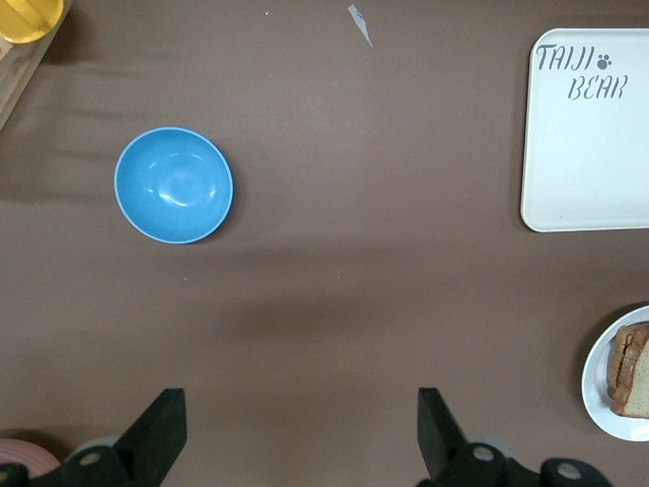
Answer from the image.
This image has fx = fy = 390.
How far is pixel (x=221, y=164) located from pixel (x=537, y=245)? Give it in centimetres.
44.6 cm.

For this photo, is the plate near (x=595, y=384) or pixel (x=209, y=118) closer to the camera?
Pixel (x=209, y=118).

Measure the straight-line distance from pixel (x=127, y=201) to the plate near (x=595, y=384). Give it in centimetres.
70.7 cm.

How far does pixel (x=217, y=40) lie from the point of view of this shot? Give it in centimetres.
47.5 cm.

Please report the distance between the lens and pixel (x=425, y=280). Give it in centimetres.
55.3 cm.

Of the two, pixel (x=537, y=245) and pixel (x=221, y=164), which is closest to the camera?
Pixel (x=221, y=164).

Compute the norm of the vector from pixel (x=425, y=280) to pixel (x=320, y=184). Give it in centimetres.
19.9 cm.

